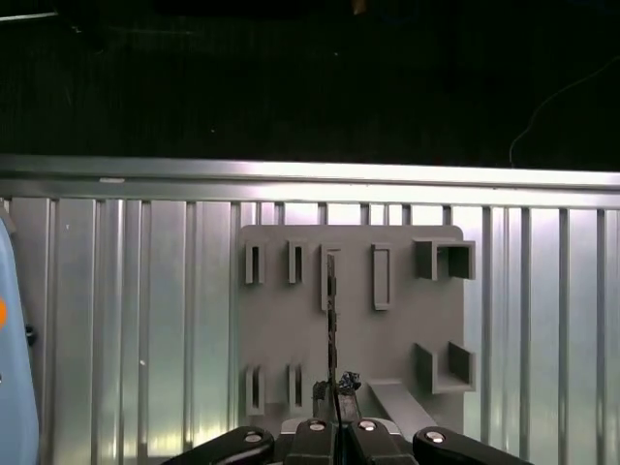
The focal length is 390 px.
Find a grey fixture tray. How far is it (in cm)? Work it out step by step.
Pixel: (399, 273)
Endpoints: (239, 329), (462, 329)
Size in the image = 462 - 239 = 223 px
Actual size ~ 20.5 cm
Distance from the camera = focal length * actual size / size in the image = 390 * 20.5 / 223 = 35.9 cm
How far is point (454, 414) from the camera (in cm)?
35.6
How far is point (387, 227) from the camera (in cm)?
35.2
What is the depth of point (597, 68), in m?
1.257
